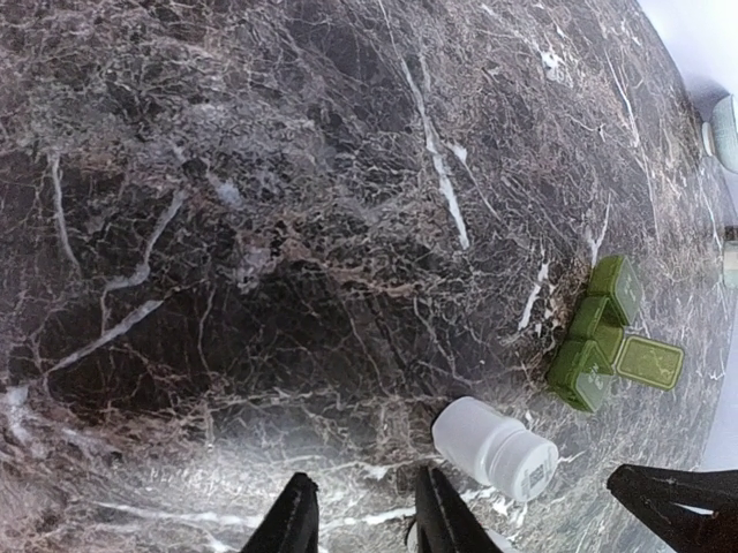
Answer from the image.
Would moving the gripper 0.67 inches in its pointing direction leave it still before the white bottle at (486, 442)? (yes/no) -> yes
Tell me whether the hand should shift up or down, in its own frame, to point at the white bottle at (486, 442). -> down
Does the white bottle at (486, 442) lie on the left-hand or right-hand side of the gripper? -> right
